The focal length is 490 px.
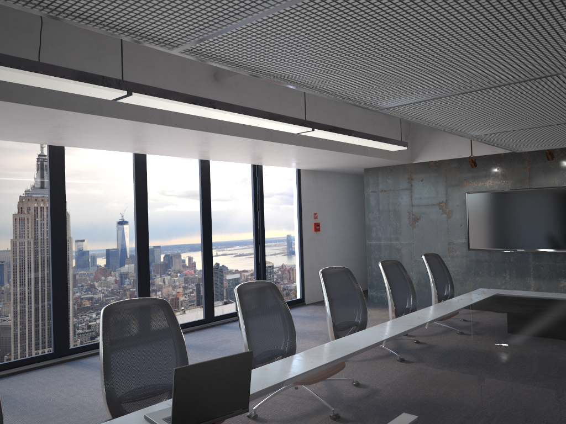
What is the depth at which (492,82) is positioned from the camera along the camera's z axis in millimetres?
2735

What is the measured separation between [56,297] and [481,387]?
502cm

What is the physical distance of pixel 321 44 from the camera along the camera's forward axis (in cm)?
206

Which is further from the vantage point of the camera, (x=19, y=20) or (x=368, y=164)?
(x=368, y=164)

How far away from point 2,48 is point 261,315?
2.76m

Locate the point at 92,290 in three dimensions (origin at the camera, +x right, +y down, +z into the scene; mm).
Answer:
(-2400, 983, 6160)

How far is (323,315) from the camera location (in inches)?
319

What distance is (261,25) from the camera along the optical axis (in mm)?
1838

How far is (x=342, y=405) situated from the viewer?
2.19 m

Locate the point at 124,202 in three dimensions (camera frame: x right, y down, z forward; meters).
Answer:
(-2.12, -0.13, 6.55)

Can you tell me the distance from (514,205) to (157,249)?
5369mm

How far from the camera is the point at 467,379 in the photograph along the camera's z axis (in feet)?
8.12

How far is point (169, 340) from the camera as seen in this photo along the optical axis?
2747mm

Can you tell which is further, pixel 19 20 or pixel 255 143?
pixel 255 143

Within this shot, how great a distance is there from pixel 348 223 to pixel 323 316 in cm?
294

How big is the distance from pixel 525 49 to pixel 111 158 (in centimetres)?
539

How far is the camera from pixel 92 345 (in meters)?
6.12

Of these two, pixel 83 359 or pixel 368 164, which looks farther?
pixel 368 164

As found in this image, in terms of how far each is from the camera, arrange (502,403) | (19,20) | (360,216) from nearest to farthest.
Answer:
1. (502,403)
2. (19,20)
3. (360,216)

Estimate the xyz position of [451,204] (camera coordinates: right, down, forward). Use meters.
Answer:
(2.83, -0.13, 8.25)

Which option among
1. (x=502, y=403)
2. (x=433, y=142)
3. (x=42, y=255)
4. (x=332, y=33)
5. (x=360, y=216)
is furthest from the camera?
(x=360, y=216)

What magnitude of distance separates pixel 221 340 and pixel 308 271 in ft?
10.2

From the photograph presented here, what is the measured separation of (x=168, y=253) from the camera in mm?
7051
